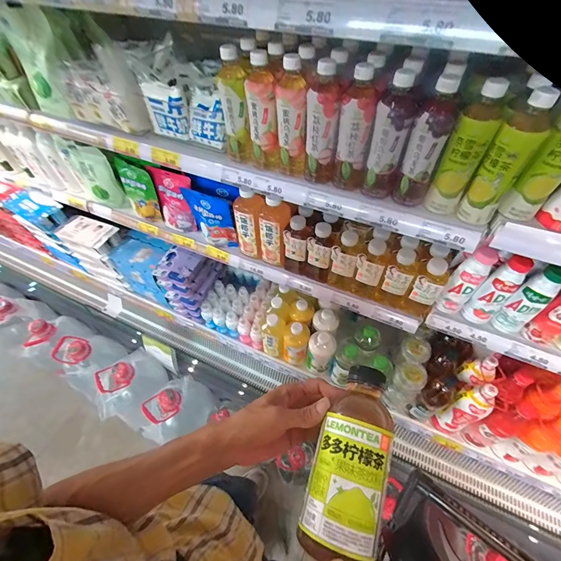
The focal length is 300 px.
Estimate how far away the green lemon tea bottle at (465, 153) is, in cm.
49.0
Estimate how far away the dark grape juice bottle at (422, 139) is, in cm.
50.5
